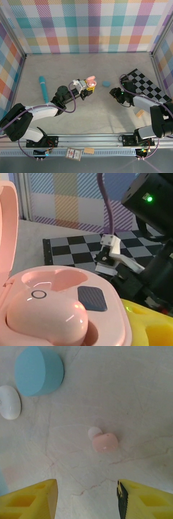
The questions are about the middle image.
So how long's the seated earbud at pixel [46, 318], in centimeters? Roughly is fine. Tell me briefly. Around 2 cm long.
